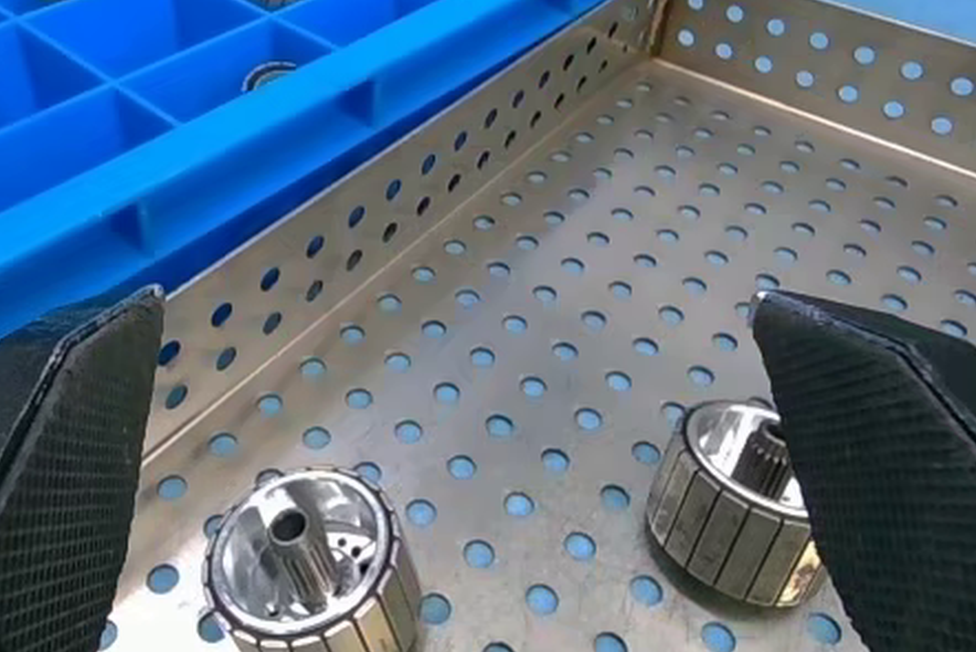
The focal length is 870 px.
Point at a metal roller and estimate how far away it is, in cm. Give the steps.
Position in the image: (310, 573)
Edges: (233, 638), (400, 535)
Size in pixels = √((400 − 233)² + (638 − 535)²) = 196 px
Physical size ≈ 3.3 cm
Depth = focal length × physical size ÷ size in pixels = 870 × 3.3 ÷ 196 = 14.6 cm
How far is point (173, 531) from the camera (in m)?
0.18
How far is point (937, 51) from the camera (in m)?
0.27
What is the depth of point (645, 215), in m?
0.25
